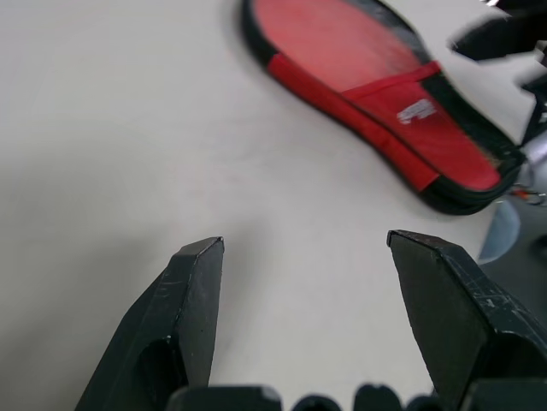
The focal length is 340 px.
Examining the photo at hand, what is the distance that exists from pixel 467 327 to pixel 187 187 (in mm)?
145

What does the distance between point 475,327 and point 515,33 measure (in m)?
0.278

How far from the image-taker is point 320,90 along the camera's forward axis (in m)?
0.236

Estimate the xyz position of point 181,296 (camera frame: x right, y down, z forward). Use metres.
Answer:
(-0.018, 0.018, 0.068)

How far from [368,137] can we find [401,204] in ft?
0.177

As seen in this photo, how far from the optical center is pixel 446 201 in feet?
0.801

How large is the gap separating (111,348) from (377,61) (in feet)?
1.037

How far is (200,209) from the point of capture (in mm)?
176

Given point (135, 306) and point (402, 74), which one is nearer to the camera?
point (135, 306)

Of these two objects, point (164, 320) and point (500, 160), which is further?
point (500, 160)

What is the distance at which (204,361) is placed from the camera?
0.075 m

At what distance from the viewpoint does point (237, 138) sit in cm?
20.9

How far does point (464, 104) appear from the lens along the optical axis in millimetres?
308

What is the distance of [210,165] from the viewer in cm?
19.2

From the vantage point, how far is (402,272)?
0.098 metres

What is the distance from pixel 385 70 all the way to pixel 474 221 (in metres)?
0.150

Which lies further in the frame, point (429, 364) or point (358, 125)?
point (358, 125)

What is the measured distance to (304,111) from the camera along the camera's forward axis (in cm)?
24.6

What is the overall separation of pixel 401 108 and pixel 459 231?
106 millimetres

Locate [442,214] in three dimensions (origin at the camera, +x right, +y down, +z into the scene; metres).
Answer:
(0.128, 0.005, 0.251)

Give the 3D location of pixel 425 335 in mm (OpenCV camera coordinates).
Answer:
(37, 31, 80)
